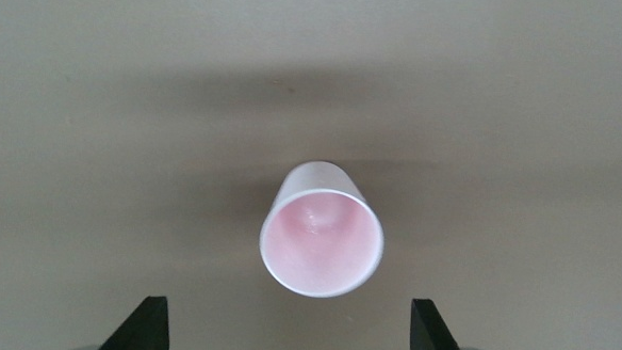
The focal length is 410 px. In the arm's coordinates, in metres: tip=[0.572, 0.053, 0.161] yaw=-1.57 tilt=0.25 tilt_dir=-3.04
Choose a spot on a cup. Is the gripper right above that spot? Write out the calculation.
Cup: at (322, 234)
Going straight down, the gripper lands at: (297, 179)
Gap right in the picture ≈ 0.018 m
Gap up in the picture ≈ -0.056 m
Picture right, in the arm's axes = (cos(yaw), sin(yaw)) = (cos(-1.57), sin(-1.57)) = (0.001, -1.000)
Picture up, in the arm's axes = (-sin(yaw), cos(yaw)) = (1.000, 0.001)
Move = gap right × picture right + gap up × picture up = 0.018 × (0.001, -1.000) + (-0.056) × (1.000, 0.001) = (-0.056, -0.018) m
Target = tip + move = (0.572, 0.053) + (-0.056, -0.018) = (0.516, 0.035) m
Length of the move = √((-0.056)² + (-0.018)²) = 0.059 m
Lined up (within 0.02 m)? 0.059 ≥ 0.02, so no
